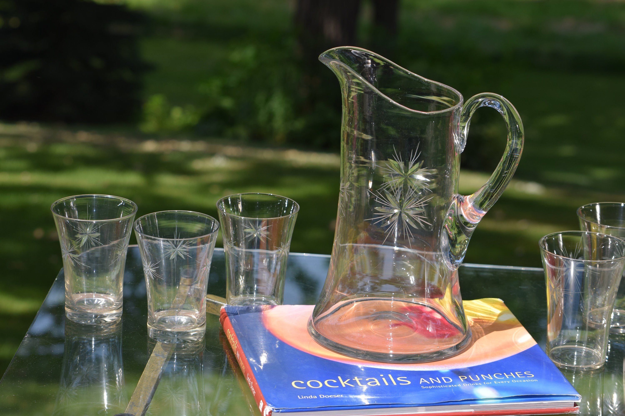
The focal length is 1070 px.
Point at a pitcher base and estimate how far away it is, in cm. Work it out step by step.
Location: (389, 332)
Endpoints: (308, 325), (470, 338)
Size in the image = √((470 − 308)² + (338 − 325)²) = 163 px
Physical size ≈ 12.3 cm
Depth = focal length × physical size ÷ size in the image = 1070 × 12.3 ÷ 163 = 80.7 cm
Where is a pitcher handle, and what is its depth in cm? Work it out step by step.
Location: (495, 183)
Endpoints: (455, 267), (505, 98)
Size in the image = √((505 − 455)² + (267 − 98)²) = 176 px
Physical size ≈ 12.7 cm
Depth = focal length × physical size ÷ size in the image = 1070 × 12.7 ÷ 176 = 77.2 cm
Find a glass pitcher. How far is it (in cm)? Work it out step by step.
Location: (403, 212)
Endpoints: (390, 362), (410, 72)
Size in the image = √((410 − 390)² + (362 − 72)²) = 291 px
Physical size ≈ 21.7 cm
Depth = focal length × physical size ÷ size in the image = 1070 × 21.7 ÷ 291 = 79.8 cm
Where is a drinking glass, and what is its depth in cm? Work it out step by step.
Location: (93, 254)
Endpoints: (93, 323), (94, 195)
Size in the image = √((94 − 93)² + (323 − 195)²) = 128 px
Physical size ≈ 10.2 cm
Depth = focal length × physical size ÷ size in the image = 1070 × 10.2 ÷ 128 = 85.3 cm
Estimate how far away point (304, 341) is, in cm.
80.2
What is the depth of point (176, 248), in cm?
79.6
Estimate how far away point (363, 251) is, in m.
0.809
